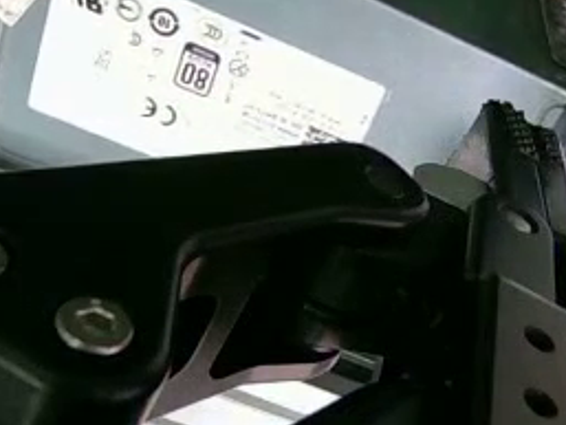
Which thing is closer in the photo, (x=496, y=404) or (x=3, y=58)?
(x=496, y=404)

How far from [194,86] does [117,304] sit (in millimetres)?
138

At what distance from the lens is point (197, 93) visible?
215 mm

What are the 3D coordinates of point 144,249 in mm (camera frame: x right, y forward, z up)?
(-13, 89, -4)

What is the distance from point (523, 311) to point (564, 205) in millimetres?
44

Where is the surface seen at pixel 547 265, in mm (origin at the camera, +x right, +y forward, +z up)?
(34, 109, -7)

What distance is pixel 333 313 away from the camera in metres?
0.11

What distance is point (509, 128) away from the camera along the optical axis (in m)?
0.15

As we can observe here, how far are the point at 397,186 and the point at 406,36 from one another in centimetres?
8.9

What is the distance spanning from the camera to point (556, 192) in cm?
13.5

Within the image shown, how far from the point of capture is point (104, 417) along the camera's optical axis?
75 millimetres

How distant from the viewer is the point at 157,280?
0.281 ft

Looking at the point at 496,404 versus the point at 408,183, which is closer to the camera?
the point at 496,404

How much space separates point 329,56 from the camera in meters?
0.20

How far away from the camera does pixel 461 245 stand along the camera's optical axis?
0.374 feet

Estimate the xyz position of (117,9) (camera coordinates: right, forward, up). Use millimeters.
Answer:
(-37, 208, 46)

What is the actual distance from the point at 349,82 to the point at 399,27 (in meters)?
0.02

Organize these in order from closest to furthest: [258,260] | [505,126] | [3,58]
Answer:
[258,260], [505,126], [3,58]

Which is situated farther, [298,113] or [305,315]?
[298,113]

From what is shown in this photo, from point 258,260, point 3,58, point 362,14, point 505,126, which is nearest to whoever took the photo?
point 258,260

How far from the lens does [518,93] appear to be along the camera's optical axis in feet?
0.65

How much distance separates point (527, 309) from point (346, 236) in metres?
0.03

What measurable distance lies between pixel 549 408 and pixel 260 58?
0.14m
